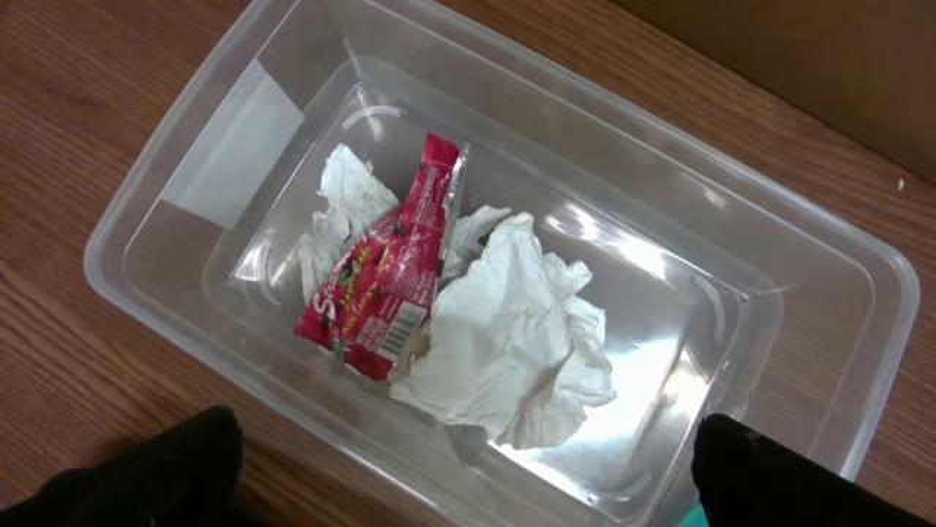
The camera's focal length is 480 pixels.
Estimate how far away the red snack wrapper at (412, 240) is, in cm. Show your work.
Physical size ≈ 12.4 cm
Edge pixels: (342, 358), (459, 163)
Size in the image = sqrt((459 - 342)^2 + (358 - 163)^2) = 227 px
Depth = focal length * physical size / size in the image = 480 * 12.4 / 227 = 26.2 cm
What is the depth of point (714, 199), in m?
0.228
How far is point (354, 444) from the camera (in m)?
0.202
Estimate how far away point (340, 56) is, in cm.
28.4
